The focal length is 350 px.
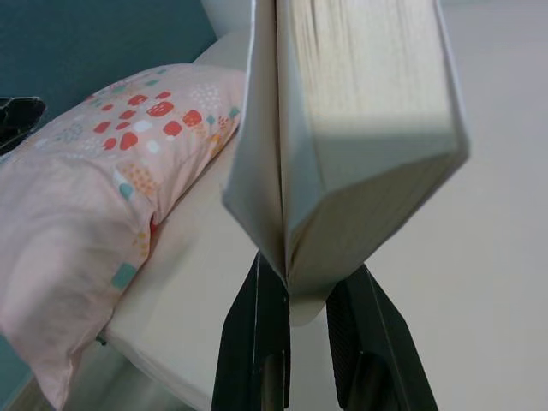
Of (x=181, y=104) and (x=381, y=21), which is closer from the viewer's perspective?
(x=381, y=21)

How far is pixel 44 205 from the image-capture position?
502mm

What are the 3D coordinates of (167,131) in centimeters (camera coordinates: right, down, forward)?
(-18.0, -11.9, 57.9)

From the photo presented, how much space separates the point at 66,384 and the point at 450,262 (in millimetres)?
478

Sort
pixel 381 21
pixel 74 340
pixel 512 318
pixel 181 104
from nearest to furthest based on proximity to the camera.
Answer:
1. pixel 381 21
2. pixel 512 318
3. pixel 74 340
4. pixel 181 104

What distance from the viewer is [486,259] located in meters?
0.364

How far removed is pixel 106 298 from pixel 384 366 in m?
0.503

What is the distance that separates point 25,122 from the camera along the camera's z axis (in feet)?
0.867

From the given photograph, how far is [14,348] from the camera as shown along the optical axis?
1.385ft

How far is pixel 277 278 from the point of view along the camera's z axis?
0.257 ft

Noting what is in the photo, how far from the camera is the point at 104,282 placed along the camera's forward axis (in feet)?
1.585

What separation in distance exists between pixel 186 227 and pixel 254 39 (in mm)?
506

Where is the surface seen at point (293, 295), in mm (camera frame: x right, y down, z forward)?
(4, 22, 81)

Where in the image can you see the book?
(360, 129)

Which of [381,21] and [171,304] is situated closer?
[381,21]

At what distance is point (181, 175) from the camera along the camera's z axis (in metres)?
0.582

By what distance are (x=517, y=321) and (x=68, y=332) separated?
0.504 metres

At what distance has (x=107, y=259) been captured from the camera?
0.488m
